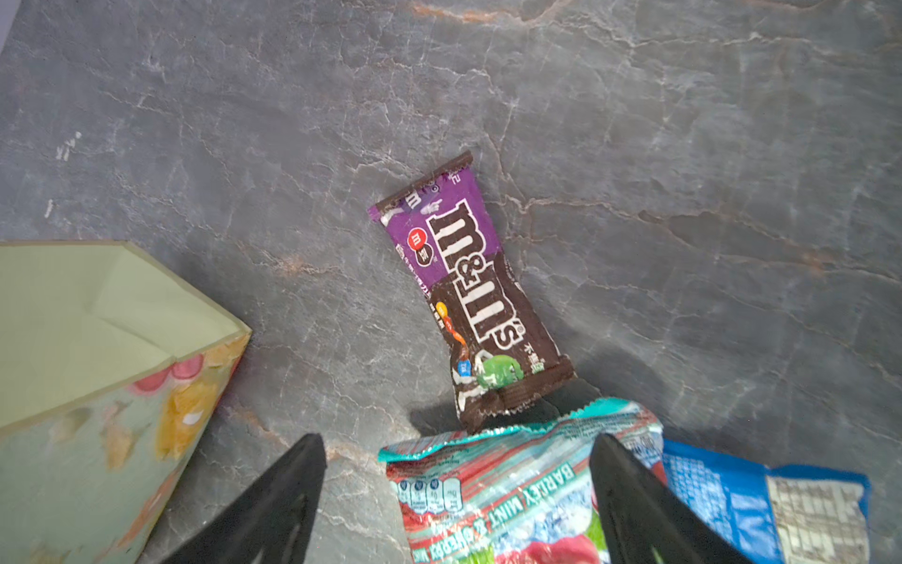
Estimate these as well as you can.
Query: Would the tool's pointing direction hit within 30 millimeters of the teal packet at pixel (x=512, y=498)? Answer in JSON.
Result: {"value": false}
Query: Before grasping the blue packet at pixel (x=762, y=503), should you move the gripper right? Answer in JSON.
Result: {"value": true}
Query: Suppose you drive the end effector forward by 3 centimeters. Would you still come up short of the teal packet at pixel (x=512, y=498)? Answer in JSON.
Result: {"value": false}
